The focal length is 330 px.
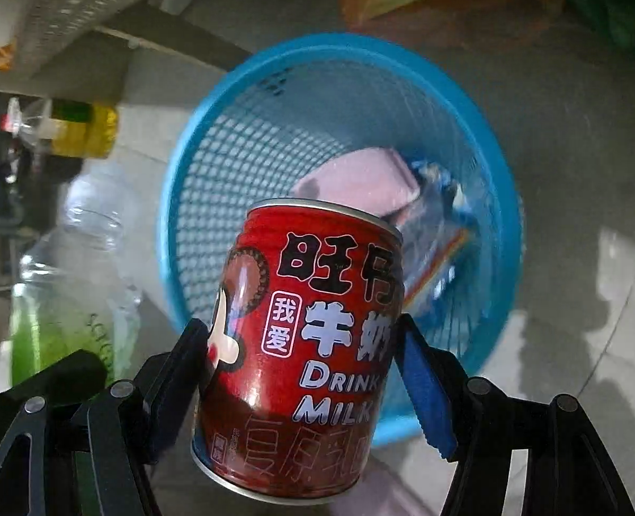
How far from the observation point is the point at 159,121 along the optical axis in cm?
60.3

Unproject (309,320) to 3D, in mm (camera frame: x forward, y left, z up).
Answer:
(86, 2, -16)

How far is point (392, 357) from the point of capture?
4.09 inches

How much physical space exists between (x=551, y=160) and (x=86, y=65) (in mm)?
1005

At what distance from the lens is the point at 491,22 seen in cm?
26.1

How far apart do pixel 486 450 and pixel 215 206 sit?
0.858 feet

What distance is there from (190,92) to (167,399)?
0.625 meters

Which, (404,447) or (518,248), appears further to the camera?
(404,447)

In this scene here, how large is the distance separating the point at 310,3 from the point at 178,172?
355mm

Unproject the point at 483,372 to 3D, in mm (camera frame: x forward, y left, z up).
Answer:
(322, -189, -131)

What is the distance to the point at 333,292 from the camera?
8.8cm

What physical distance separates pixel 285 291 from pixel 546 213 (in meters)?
0.308

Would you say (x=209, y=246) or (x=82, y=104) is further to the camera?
(x=82, y=104)

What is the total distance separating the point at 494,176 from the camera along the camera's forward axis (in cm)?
13.1

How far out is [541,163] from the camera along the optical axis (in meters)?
0.269

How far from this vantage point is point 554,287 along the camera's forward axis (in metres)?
0.272

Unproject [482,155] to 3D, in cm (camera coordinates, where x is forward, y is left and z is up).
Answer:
(13.1, -7.6, 4.6)

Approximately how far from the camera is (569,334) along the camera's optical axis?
264 millimetres

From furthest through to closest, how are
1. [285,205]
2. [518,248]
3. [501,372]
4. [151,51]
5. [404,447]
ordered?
1. [151,51]
2. [404,447]
3. [501,372]
4. [518,248]
5. [285,205]

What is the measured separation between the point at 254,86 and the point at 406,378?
213 millimetres

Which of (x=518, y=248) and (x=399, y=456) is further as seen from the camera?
(x=399, y=456)

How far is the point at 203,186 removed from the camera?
0.257m

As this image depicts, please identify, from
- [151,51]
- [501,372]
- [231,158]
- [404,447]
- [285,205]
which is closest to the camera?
[285,205]
